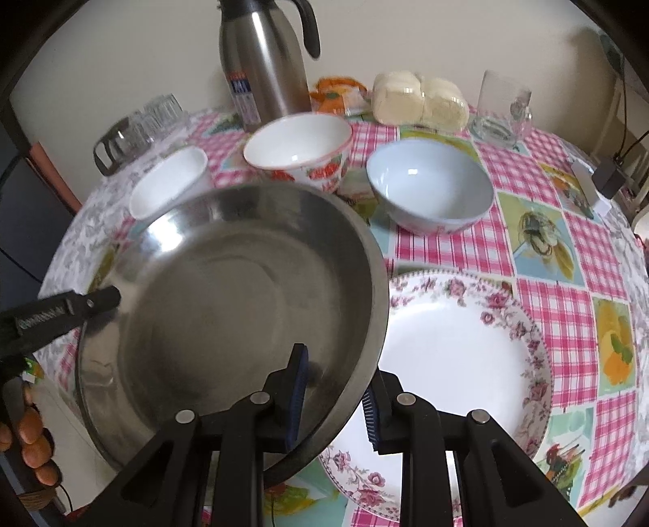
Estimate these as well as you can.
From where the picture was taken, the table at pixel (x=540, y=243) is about 201 millimeters away.
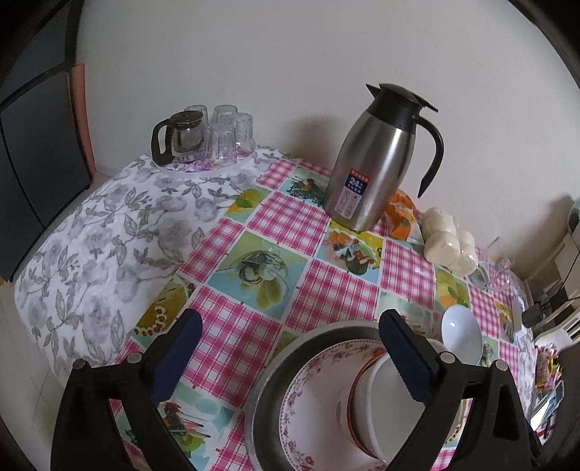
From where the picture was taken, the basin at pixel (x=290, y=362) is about 199 millimeters away.
